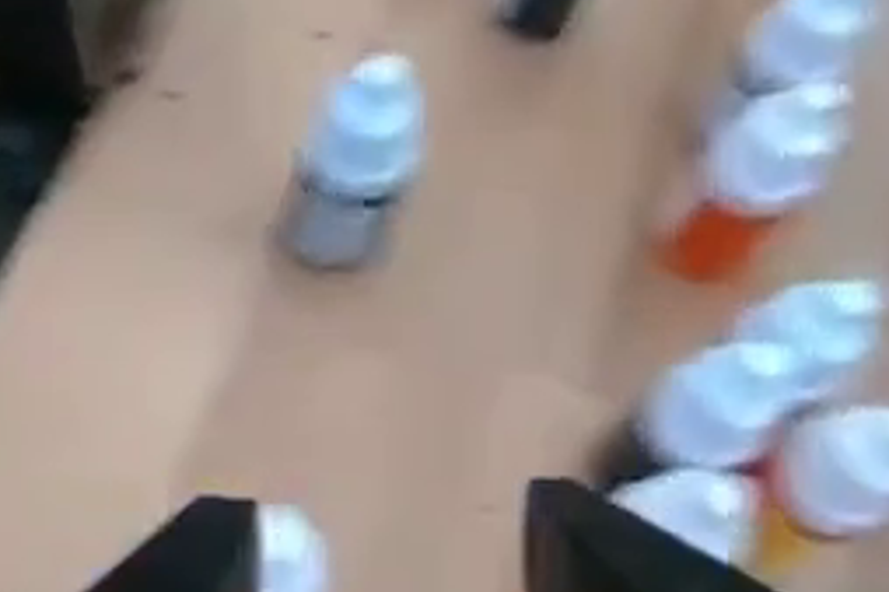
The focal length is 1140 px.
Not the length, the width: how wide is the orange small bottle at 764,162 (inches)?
0.7 in.
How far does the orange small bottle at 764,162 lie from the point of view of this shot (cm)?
19.5 cm.
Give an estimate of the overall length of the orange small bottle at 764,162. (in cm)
4.6 cm.
